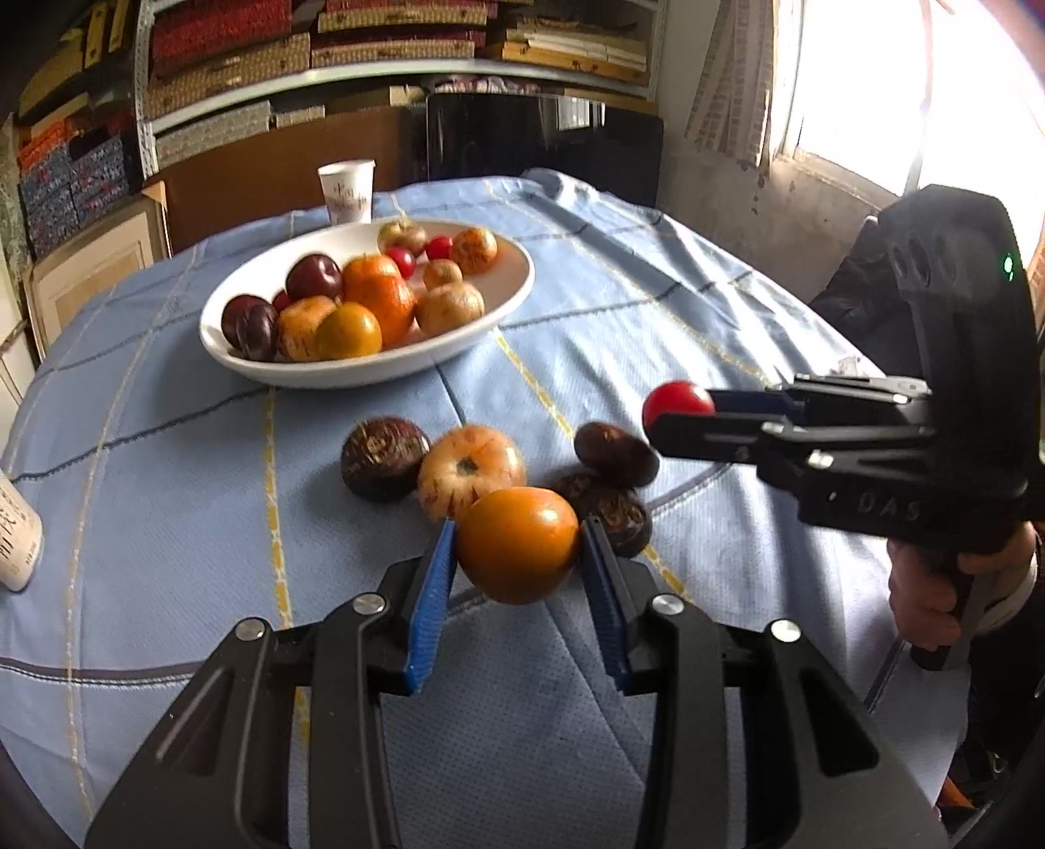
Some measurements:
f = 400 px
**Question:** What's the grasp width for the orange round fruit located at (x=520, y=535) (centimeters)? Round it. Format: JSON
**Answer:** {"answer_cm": 3}

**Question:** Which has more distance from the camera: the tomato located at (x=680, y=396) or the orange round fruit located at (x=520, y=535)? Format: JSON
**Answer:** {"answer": "tomato"}

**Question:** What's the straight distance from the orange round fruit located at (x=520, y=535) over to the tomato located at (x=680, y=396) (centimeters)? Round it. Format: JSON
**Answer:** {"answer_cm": 9}

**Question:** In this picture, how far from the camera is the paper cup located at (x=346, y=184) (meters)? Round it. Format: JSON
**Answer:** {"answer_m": 0.38}

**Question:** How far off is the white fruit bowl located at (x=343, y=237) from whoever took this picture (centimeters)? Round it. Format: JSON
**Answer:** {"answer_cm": 34}

